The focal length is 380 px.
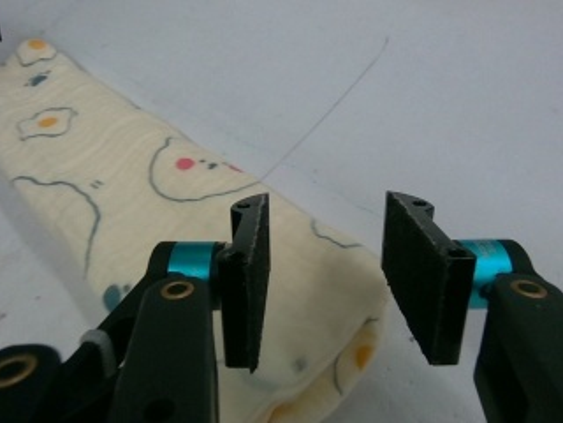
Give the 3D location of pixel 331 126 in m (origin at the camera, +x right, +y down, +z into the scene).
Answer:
(0.024, -0.041, 0.182)

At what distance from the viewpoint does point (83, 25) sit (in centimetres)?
30.9

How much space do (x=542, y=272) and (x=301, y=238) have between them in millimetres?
80

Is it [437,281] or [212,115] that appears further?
[212,115]

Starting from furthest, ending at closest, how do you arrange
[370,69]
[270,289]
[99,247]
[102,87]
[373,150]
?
[102,87] → [370,69] → [373,150] → [99,247] → [270,289]

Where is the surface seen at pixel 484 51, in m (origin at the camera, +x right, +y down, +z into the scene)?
(0.098, -0.077, 0.181)

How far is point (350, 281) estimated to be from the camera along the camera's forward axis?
116mm

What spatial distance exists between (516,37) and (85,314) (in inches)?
9.23

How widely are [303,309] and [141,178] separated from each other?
3.67 inches

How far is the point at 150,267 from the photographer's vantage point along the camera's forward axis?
0.08 meters

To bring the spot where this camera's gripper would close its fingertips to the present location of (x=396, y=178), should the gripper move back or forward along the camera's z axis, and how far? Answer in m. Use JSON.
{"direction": "forward", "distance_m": 0.045}

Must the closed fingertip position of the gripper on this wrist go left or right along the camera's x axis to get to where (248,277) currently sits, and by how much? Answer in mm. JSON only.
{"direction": "left", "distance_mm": 17}

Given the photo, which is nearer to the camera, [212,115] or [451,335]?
[451,335]

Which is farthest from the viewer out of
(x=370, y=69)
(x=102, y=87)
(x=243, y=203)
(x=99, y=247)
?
(x=102, y=87)

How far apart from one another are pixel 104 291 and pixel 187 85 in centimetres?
13.8

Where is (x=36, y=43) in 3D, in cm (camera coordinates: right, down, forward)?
(-16.4, -11.2, 25.6)

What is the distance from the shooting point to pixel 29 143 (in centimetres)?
19.4

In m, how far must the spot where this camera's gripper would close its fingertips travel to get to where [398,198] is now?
0.03

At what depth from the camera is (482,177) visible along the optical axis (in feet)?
0.48

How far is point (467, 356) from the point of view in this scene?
0.12 m

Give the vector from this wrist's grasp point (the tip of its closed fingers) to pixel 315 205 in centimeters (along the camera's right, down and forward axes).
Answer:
(0.4, -0.9, 4.9)

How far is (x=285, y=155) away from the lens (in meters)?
0.18

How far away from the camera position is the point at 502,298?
2.54 inches

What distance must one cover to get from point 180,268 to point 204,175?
3.33 inches

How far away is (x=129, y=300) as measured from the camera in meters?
0.07

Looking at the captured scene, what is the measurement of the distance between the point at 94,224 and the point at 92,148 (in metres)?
0.05

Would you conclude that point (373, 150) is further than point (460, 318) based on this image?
Yes
